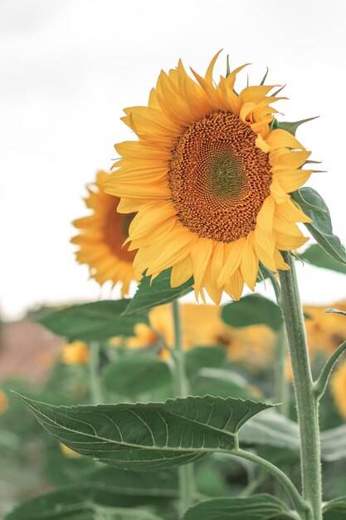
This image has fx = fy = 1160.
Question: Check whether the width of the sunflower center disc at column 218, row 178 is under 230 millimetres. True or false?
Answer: True

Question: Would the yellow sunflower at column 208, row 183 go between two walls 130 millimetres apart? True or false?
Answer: False

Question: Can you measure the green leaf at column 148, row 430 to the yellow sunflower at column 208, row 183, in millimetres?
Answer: About 219 millimetres

